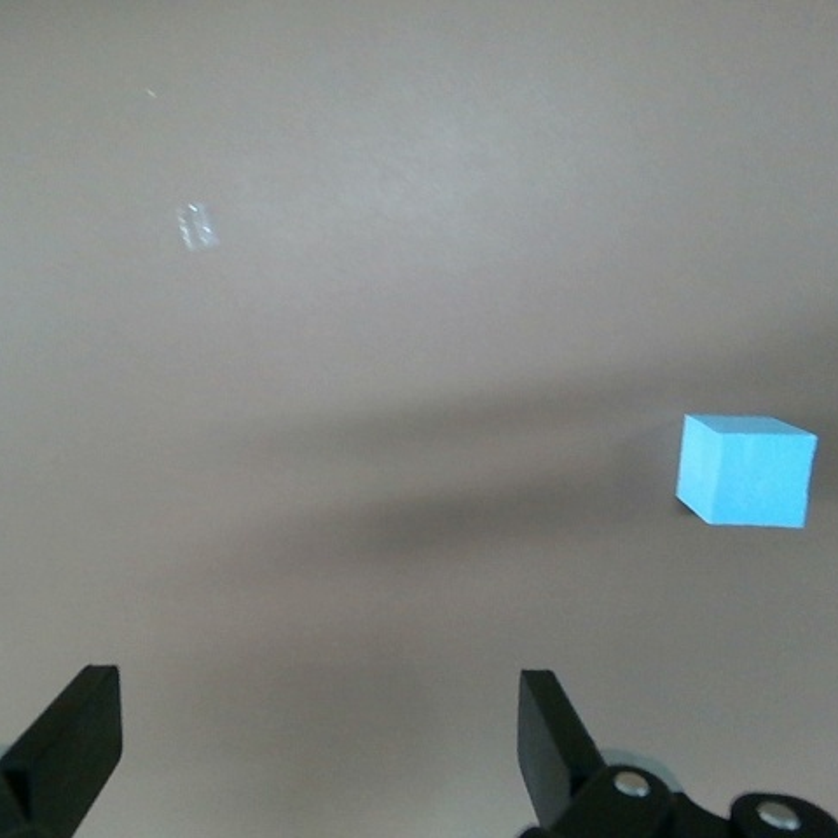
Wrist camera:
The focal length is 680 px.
Q: What planar nudge makes the fingers point straight at the small sky-blue matte foam-looking cube at (746,467), in millimetres? Format: JSON Positive means left and up.
A: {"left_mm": -243, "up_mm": 16}
Q: Forward gap along the approach axis between gripper tips and the small sky-blue matte foam-looking cube at (746,467), in millimetres? Format: JSON
A: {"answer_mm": 250}
